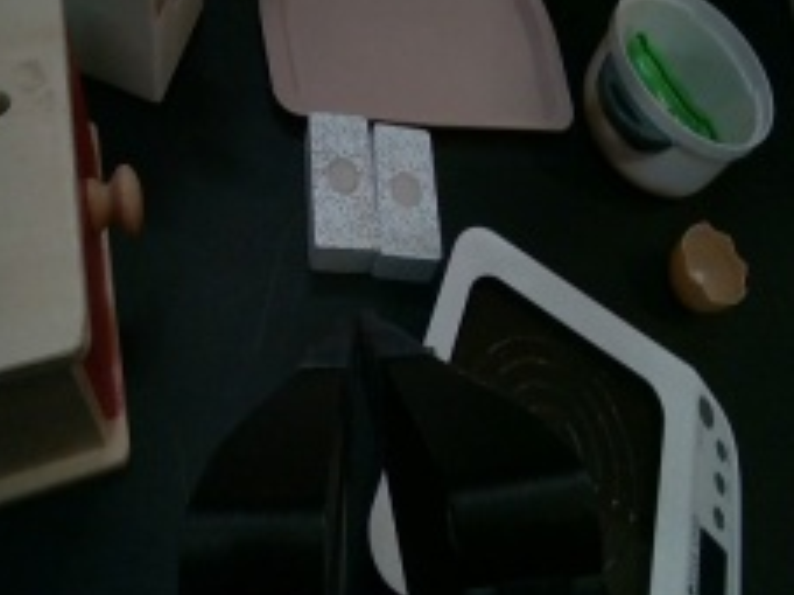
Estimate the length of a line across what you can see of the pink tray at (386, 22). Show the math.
Physical span ≈ 24.7 cm
Edge pixels: (261, 10), (554, 36)
Apparent span = √((554 - 261)² + (36 - 10)²) = 294 px
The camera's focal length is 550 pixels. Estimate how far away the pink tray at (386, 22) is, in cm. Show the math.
Depth = focal length · physical span / apparent span = 550 · 24.7 / 294 = 46.2 cm
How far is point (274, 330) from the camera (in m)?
0.319
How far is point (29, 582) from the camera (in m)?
0.248
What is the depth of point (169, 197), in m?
0.340
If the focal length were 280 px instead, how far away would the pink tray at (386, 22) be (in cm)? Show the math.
Depth = focal length · physical span / apparent span = 280 · 24.7 / 294 = 23.5 cm
